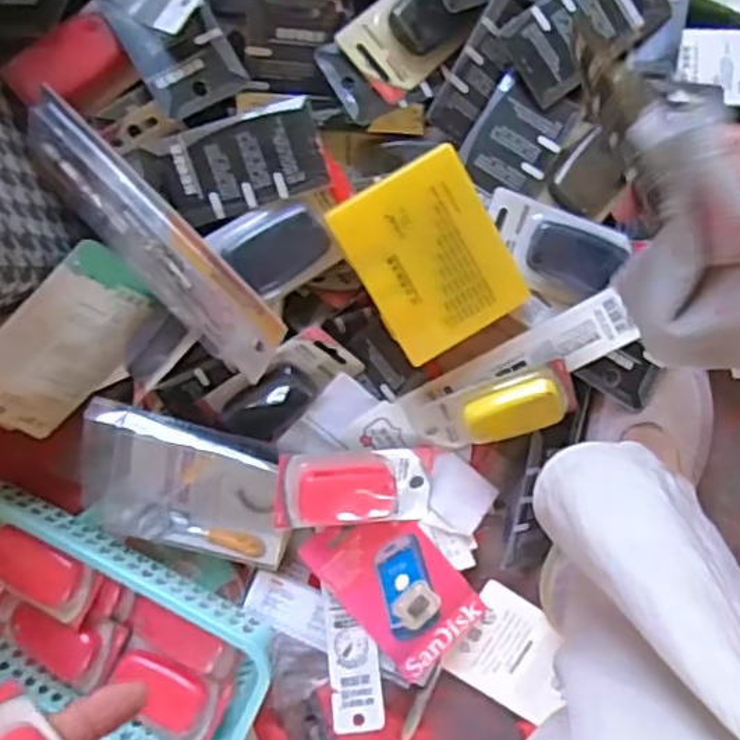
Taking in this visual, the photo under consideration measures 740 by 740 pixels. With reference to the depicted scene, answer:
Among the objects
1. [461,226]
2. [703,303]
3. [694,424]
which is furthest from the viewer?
[694,424]

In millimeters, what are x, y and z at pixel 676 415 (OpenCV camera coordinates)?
(214, 32, 523)

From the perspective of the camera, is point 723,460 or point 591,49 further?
point 723,460

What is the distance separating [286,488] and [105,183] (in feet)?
0.730

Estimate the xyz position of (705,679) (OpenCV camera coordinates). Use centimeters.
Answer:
(11.5, 10.5, 25.9)

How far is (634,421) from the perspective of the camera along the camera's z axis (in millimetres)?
521

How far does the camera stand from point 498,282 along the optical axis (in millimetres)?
485

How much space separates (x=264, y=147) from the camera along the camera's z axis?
0.482m

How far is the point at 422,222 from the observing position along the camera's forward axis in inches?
18.60

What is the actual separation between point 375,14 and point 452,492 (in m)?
0.330

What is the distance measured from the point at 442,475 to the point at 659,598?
0.258m

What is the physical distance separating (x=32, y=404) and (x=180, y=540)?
0.475 ft

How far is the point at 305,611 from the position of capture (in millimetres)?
561

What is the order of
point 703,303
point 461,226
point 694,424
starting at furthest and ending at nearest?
point 694,424, point 461,226, point 703,303

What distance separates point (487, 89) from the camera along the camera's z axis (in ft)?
1.655

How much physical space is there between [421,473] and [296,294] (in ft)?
0.502

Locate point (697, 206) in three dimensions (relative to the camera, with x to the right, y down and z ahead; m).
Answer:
(0.146, -0.073, 0.332)

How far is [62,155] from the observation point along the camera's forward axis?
50.0 cm

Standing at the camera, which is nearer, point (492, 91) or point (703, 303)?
point (703, 303)

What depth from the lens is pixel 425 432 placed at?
53.2 centimetres

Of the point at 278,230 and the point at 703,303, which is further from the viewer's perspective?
the point at 278,230

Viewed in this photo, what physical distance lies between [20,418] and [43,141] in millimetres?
201

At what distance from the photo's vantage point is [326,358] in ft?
1.753
